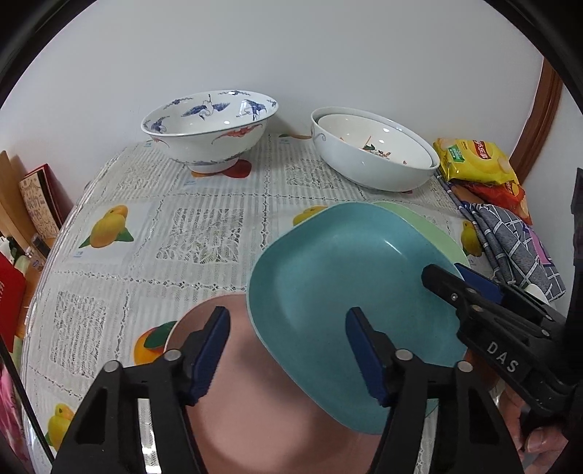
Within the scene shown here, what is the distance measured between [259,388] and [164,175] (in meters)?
0.282

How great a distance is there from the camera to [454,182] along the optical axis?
0.334 m

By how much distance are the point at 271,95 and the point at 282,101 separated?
23 millimetres

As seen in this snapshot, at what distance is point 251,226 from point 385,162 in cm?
15.8

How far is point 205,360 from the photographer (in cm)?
7.7

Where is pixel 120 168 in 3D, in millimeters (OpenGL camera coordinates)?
(-272, 138, -270)

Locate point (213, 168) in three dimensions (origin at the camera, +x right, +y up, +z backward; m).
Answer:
(-0.096, 0.110, -0.264)

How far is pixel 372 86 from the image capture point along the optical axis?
292 mm

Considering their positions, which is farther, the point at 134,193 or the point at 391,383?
the point at 134,193

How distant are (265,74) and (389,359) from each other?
1.292 ft

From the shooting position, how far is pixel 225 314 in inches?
4.10

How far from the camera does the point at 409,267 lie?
6.06 inches

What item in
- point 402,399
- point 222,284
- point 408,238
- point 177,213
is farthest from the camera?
point 177,213

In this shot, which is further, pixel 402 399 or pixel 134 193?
pixel 134 193

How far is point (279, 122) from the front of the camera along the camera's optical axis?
1.139 ft

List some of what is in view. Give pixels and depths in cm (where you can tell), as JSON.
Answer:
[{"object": "blue crane bowl", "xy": [210, 129]}, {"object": "pink plate", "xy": [255, 412], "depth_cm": 12.3}]

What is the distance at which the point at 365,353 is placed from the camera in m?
0.081

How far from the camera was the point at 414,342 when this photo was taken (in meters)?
0.126
